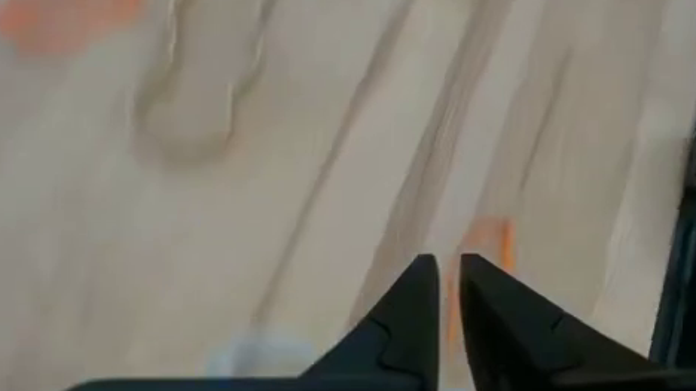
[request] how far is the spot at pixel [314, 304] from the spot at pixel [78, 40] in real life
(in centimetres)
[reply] 18.7
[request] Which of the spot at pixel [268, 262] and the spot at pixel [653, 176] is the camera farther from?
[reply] spot at pixel [653, 176]
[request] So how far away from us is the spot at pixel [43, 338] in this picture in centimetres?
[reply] 23.9
